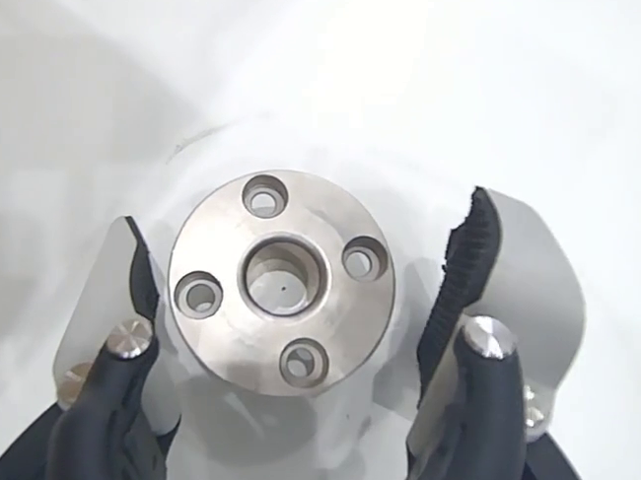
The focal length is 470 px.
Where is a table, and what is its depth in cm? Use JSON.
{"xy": [558, 14], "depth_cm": 17.9}
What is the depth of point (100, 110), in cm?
15.9
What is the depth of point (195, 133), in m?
0.158
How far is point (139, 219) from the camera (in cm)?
15.0
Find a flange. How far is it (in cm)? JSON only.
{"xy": [326, 322], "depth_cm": 10.6}
